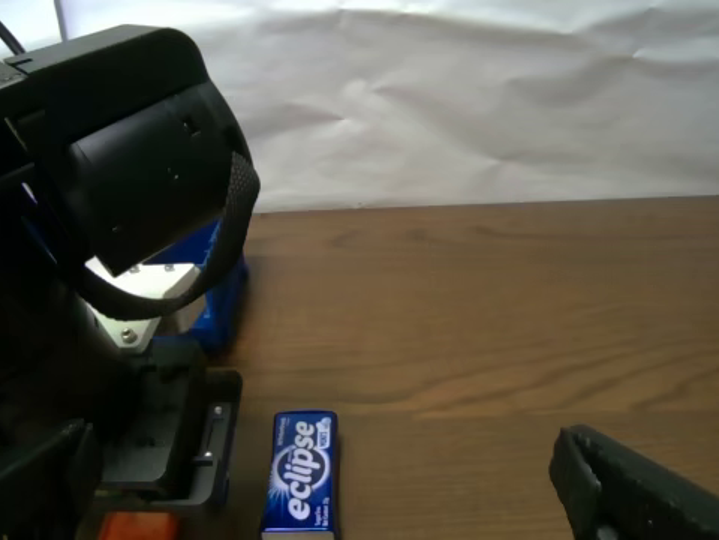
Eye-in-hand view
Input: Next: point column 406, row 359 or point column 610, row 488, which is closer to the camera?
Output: Point column 610, row 488.
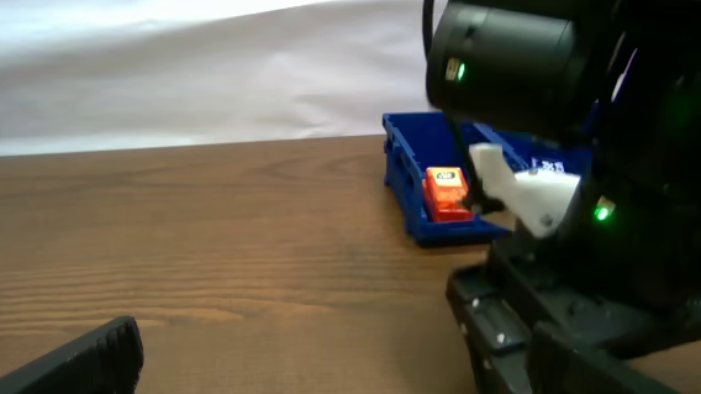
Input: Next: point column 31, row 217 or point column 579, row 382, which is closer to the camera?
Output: Point column 579, row 382.
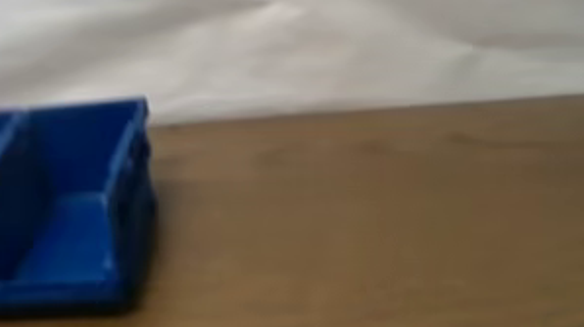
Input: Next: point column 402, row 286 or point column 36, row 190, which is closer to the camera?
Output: Point column 402, row 286.
